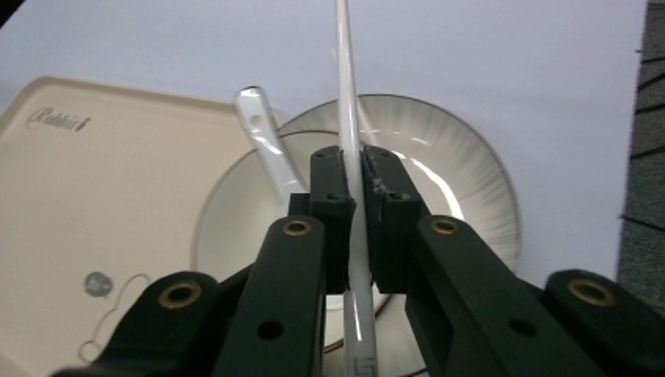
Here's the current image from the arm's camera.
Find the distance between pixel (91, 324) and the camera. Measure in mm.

262 mm.

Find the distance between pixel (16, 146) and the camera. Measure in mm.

396 mm.

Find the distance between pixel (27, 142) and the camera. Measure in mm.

393 mm.

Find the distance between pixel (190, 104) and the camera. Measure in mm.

331 mm.

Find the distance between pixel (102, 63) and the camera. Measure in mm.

429 mm.

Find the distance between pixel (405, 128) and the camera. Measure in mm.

235 mm.

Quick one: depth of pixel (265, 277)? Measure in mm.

It's 61 mm away.

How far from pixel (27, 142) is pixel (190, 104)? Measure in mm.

I'd say 226 mm.

